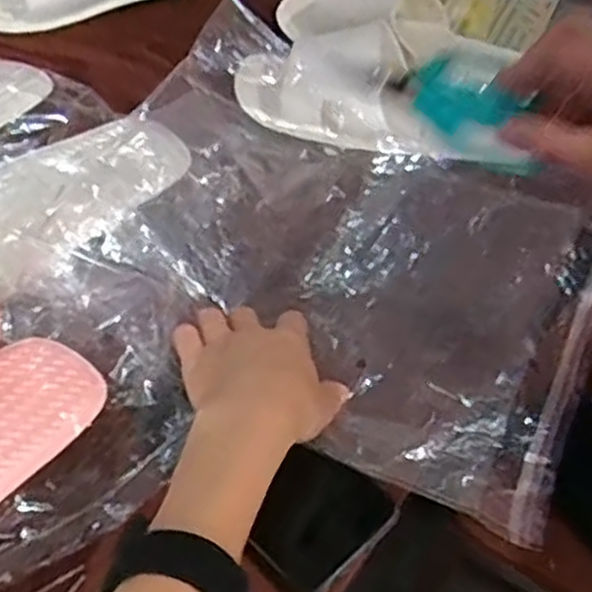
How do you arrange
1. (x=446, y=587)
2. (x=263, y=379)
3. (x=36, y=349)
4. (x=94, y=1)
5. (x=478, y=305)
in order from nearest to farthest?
(x=263, y=379) → (x=36, y=349) → (x=478, y=305) → (x=94, y=1) → (x=446, y=587)

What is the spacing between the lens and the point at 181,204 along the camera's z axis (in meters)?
0.561

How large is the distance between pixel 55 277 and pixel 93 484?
0.425 ft

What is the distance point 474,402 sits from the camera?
19.76 inches

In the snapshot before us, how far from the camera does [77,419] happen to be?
453mm

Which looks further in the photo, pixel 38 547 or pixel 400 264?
pixel 400 264

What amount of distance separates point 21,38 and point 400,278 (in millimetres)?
475

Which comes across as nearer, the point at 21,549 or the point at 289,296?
the point at 21,549

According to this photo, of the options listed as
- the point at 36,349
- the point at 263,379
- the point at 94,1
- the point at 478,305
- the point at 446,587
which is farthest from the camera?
the point at 446,587

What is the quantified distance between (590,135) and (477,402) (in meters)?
0.184

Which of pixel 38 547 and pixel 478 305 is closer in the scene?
pixel 38 547

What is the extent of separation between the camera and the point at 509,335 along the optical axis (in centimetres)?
53.1

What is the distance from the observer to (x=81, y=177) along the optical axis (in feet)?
1.782

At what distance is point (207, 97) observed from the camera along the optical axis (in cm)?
59.2

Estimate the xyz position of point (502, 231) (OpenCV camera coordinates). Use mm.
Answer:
(152, -47, 570)

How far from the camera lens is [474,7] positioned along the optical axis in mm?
1085

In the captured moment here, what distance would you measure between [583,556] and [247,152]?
1.720 feet

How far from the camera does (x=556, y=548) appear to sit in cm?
77.5

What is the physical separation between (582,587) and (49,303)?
0.601m

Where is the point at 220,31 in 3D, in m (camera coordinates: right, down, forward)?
(-0.056, -0.198, 0.595)

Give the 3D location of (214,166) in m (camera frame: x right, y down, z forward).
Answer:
(-0.060, -0.096, 0.588)

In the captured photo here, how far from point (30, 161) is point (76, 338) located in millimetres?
136

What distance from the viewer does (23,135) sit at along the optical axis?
1.849ft
